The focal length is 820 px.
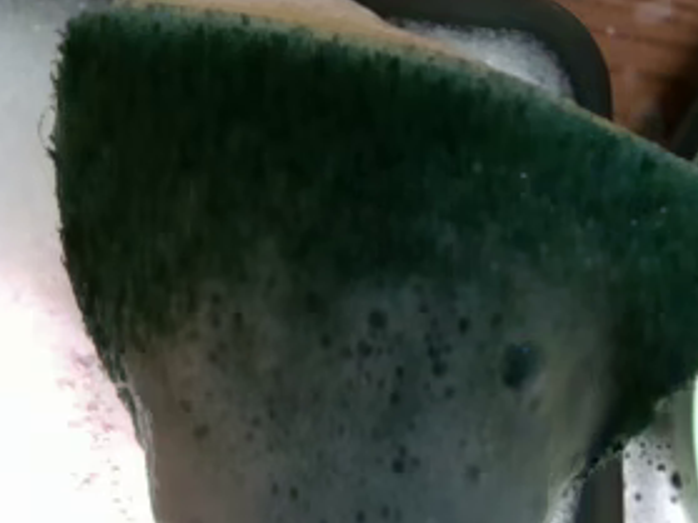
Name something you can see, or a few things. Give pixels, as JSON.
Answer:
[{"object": "sudsy sponge", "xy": [376, 261]}]

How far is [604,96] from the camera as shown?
209 millimetres

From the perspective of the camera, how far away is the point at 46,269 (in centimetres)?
19.3

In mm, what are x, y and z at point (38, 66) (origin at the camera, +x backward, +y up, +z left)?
(-196, 47, 74)

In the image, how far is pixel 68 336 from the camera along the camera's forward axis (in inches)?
7.58

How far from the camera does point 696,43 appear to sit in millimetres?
263

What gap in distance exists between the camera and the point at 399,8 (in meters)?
0.207

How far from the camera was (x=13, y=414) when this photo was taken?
7.32 inches

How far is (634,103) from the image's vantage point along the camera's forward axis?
25.4 centimetres

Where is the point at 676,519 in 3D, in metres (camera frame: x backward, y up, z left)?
(-0.228, -0.073, -0.093)

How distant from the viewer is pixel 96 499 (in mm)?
188
